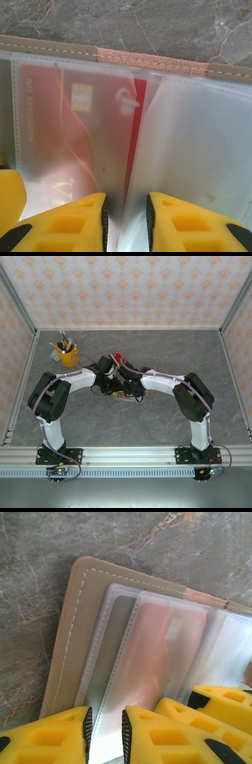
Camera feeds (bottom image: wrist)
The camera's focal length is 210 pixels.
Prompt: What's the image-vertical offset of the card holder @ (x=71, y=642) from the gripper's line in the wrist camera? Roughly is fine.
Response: Up by 35 millimeters.

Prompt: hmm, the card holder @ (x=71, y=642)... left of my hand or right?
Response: Left.

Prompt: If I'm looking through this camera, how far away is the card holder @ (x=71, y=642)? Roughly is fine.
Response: 80 millimeters.

